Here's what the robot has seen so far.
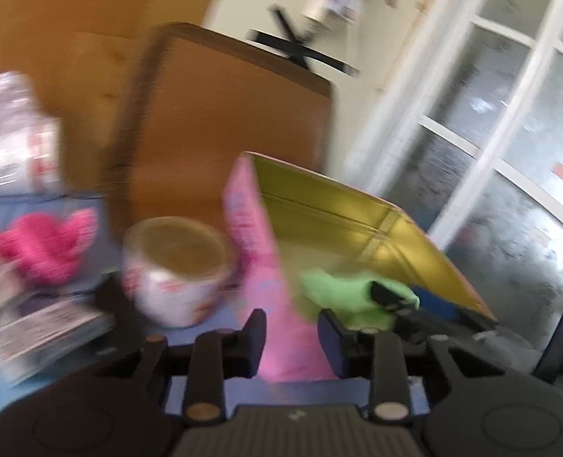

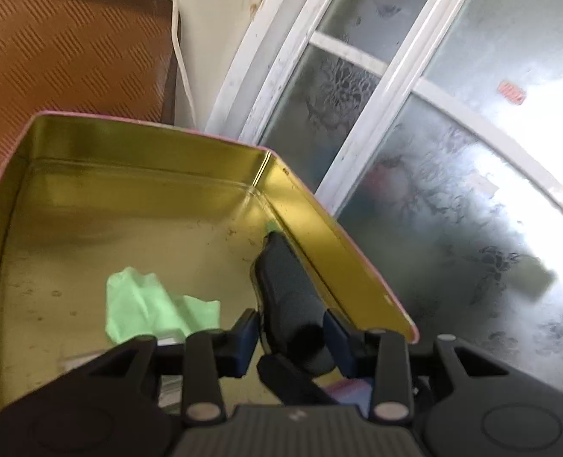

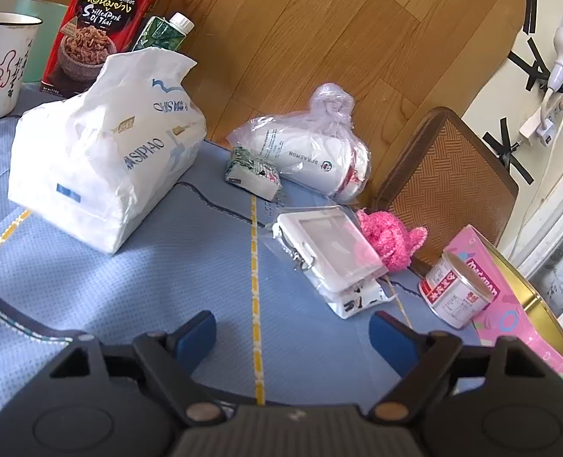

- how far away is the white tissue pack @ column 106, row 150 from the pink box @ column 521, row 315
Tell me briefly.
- Close to 415mm.
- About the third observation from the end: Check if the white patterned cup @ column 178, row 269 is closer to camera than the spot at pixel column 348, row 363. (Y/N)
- N.
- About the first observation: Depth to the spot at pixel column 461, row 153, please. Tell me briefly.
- Roughly 538mm from the viewpoint.
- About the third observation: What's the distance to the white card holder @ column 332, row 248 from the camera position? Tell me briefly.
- 230mm or so.
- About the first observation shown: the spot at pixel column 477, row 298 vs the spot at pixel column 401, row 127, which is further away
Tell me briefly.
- The spot at pixel column 401, row 127.
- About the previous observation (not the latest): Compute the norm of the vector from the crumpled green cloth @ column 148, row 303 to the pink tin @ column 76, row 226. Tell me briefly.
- Around 115mm.
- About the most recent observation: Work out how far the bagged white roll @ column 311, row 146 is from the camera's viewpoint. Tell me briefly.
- Maybe 383mm.
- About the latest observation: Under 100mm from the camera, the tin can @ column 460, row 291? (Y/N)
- N.
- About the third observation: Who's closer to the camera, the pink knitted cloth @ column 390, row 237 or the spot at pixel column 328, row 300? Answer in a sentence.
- It's the spot at pixel column 328, row 300.
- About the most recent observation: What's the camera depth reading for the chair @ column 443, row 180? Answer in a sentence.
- I'd estimate 498mm.
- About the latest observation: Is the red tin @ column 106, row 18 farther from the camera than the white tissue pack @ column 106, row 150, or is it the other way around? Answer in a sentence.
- It's the red tin.
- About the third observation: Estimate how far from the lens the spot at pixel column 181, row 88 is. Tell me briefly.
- Close to 239mm.
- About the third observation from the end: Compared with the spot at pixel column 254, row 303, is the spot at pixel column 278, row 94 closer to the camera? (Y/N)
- N.
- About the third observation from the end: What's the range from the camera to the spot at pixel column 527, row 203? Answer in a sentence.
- I'd say 416mm.
